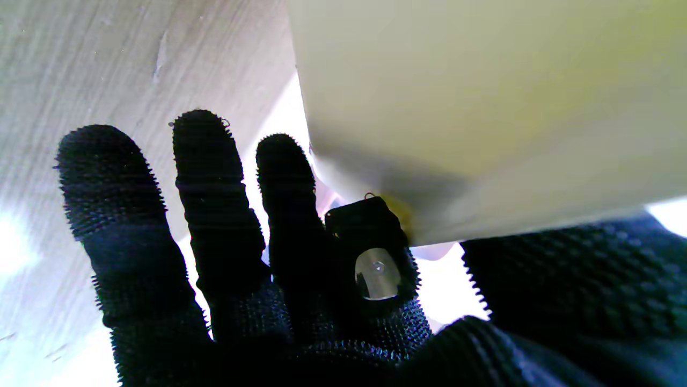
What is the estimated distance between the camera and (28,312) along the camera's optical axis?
0.322ft

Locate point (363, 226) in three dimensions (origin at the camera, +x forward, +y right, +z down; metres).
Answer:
(0.089, 0.009, 0.009)

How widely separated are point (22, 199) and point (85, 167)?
0.03 metres

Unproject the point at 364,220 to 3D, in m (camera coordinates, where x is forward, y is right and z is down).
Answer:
(0.090, 0.010, 0.008)

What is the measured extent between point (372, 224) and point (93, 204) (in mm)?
72

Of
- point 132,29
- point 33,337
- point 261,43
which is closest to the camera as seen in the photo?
point 132,29

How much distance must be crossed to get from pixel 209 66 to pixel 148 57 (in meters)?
0.03

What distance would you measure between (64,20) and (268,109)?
126 mm

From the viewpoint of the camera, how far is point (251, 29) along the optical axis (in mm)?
130

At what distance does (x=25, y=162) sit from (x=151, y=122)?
0.04 metres

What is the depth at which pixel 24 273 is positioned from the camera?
89 millimetres

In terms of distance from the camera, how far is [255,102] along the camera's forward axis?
0.552ft

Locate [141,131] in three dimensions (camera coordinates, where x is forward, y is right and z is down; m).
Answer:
(0.104, -0.068, -0.023)

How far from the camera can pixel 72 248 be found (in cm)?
10.2

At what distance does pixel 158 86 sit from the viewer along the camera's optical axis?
10.0cm

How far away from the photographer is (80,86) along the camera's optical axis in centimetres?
7.6

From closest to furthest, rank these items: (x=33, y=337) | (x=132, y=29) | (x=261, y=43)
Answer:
(x=132, y=29), (x=33, y=337), (x=261, y=43)

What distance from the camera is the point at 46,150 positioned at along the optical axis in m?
0.08

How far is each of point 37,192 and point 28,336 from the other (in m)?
0.06

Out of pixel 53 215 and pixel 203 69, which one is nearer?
pixel 53 215

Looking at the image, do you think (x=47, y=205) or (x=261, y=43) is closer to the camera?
(x=47, y=205)

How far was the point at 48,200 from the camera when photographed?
0.09 meters

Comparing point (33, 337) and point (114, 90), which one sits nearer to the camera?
point (114, 90)
